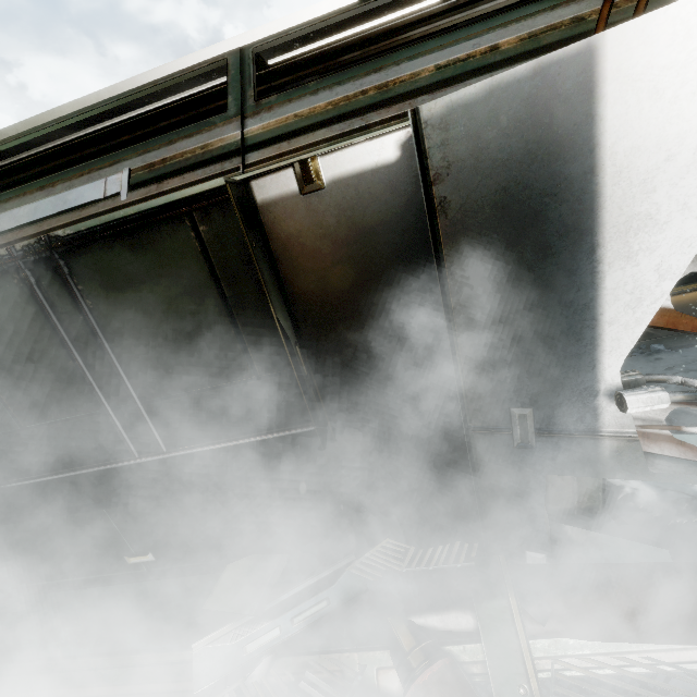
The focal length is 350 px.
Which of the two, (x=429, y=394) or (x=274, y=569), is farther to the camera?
(x=274, y=569)

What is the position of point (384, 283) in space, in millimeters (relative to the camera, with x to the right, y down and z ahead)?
(214, -380, 2045)

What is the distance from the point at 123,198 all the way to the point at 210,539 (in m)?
2.49

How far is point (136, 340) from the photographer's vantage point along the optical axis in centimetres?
208

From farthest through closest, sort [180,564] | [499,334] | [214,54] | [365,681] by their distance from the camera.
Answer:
[214,54]
[180,564]
[365,681]
[499,334]

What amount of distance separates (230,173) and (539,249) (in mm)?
1665

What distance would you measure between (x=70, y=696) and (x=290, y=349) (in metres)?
2.87

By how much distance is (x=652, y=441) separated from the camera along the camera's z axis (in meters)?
1.77

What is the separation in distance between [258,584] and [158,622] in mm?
905

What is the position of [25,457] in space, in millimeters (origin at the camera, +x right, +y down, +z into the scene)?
(-2336, 792, 2521)

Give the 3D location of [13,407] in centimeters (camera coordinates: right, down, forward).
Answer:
(-226, 40, 235)

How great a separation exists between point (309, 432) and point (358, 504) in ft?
3.14

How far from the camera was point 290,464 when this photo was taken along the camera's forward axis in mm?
2367

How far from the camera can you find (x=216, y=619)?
8.25 feet

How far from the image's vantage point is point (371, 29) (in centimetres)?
271

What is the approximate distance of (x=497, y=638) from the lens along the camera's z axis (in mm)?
1920

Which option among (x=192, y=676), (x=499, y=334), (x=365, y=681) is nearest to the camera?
(x=499, y=334)

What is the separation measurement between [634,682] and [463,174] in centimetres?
267

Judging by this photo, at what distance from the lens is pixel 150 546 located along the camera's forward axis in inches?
110

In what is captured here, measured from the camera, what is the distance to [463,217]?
4.99ft

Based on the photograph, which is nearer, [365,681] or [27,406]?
[365,681]

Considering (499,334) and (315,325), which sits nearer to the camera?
(499,334)

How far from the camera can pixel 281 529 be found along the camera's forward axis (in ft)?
8.59
